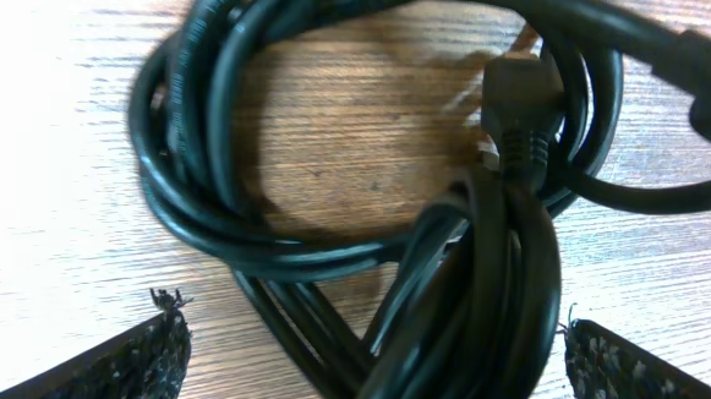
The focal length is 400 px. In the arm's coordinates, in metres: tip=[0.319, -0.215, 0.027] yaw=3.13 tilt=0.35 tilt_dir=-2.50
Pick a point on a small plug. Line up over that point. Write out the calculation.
Small plug: at (523, 104)
Going straight down, the gripper lands at: (351, 278)
Gap right in the picture: about 0.041 m
Gap up in the picture: about 0.054 m
Picture right, in the arm's axes = (cos(yaw), sin(yaw)) = (cos(3.13), sin(3.13)) = (-1.000, 0.012)
Picture up, in the arm's axes = (-sin(yaw), cos(yaw)) = (-0.012, -1.000)
Move = gap right * picture right + gap up * picture up = 0.041 * (-1.000, 0.012) + 0.054 * (-0.012, -1.000) = (-0.042, -0.054) m
New position = tip + move = (0.319, -0.215) + (-0.042, -0.054) = (0.277, -0.269) m
Length of the move = sqrt((-0.042)^2 + (-0.054)^2) = 0.068 m
Lined up before the move (within 0.02 m)? 0.068 >= 0.02, so no
